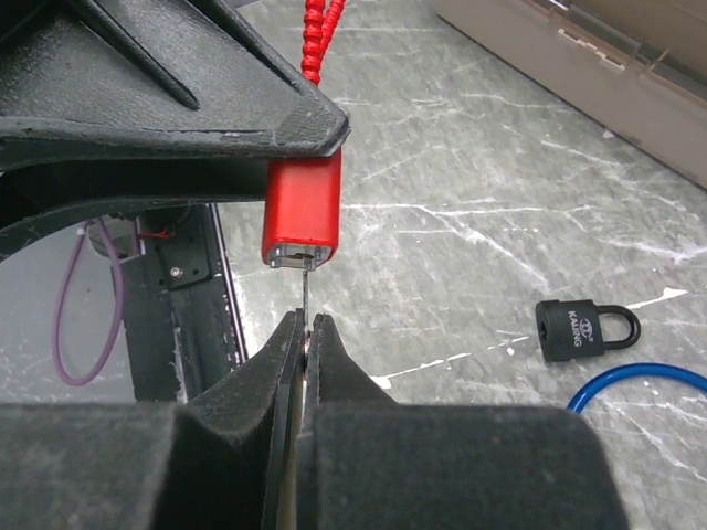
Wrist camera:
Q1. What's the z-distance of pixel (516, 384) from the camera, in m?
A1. I'd estimate 0.464 m.

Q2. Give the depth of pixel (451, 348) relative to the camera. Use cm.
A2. It's roughly 47.9 cm from the lens.

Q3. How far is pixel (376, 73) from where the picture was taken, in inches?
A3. Roughly 22.5 in from the viewpoint.

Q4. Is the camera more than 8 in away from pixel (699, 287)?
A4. yes

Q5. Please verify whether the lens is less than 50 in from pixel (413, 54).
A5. yes

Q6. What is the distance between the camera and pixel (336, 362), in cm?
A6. The camera is 9.9 cm from pixel (336, 362).

